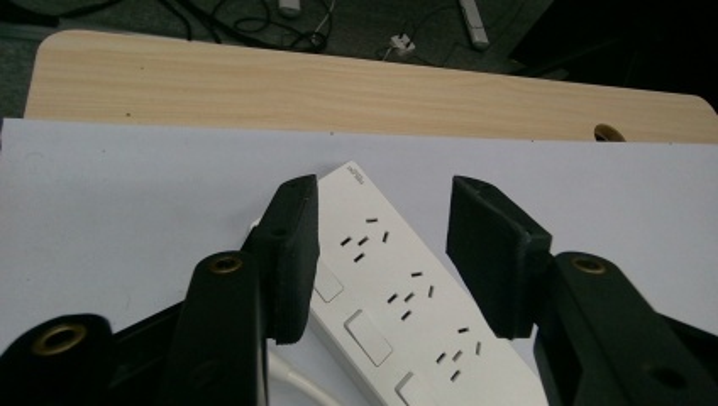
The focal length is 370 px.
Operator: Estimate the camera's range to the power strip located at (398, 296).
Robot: 22.2cm.
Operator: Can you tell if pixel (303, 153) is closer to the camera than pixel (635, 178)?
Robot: Yes.
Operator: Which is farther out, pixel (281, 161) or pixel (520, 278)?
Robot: Pixel (281, 161).
